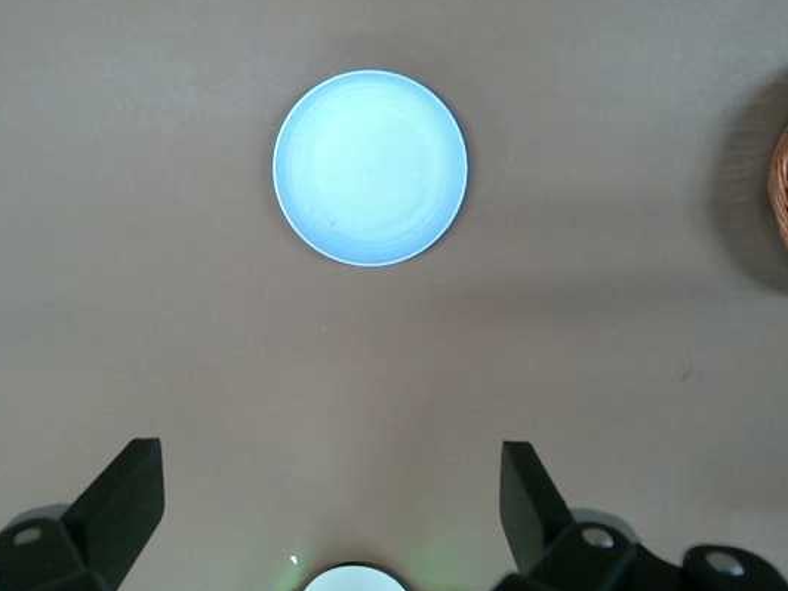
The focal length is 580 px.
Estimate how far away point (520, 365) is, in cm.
65.0
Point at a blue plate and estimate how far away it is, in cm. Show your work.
Position in the image: (371, 162)
Endpoints: (370, 71), (370, 265)
Apparent span = 265 - 71 = 194 px
Real span ≈ 19.8 cm
Depth = focal length × real span / apparent span = 580 × 19.8 / 194 = 59.2 cm
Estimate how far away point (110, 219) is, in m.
0.633
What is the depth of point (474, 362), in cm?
65.1
